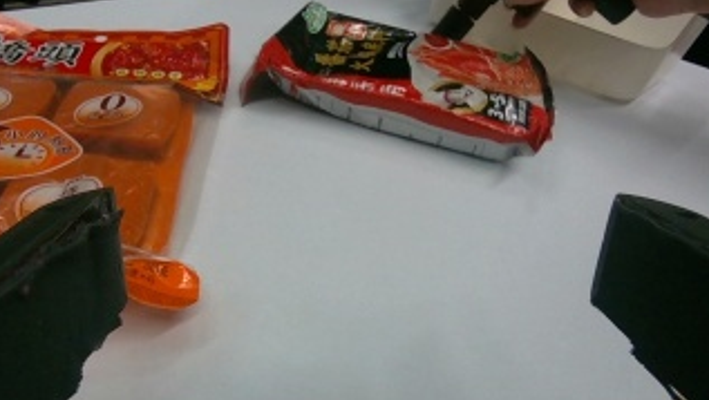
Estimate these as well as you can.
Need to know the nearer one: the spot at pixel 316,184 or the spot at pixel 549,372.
The spot at pixel 549,372

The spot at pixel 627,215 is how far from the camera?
Roughly 0.078 m

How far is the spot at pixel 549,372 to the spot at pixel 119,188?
Roughly 0.200 m

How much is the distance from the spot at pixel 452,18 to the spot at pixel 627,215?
Roughly 0.344 m

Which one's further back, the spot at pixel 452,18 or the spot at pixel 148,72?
The spot at pixel 452,18

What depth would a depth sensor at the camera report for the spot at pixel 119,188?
Roughly 0.214 m

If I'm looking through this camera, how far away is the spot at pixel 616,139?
Roughly 0.379 m

